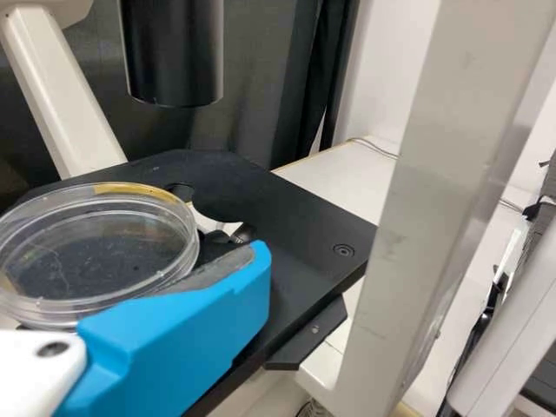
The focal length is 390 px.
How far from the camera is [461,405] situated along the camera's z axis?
0.162m

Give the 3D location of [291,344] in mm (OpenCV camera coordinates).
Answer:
(6, 61, 175)

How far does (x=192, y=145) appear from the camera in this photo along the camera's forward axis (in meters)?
0.837

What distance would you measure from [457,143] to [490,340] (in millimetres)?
96

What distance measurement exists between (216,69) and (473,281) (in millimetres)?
466

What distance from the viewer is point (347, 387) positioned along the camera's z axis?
6.00 inches

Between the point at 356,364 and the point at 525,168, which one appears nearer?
the point at 356,364

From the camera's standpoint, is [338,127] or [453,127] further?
[338,127]

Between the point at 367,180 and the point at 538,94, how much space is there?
2.331ft

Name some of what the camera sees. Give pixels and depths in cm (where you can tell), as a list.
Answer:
- stage (300, 228): 23.5 cm
- dish (98, 248)

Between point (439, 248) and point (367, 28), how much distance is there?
932 millimetres

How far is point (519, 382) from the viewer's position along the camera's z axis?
148 mm

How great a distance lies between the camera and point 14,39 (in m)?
0.272

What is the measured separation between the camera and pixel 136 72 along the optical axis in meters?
0.168

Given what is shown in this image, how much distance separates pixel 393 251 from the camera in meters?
0.114

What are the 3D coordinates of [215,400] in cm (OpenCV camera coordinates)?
(-2.4, 7.5, 15.3)

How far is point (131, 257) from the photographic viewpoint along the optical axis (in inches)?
7.24
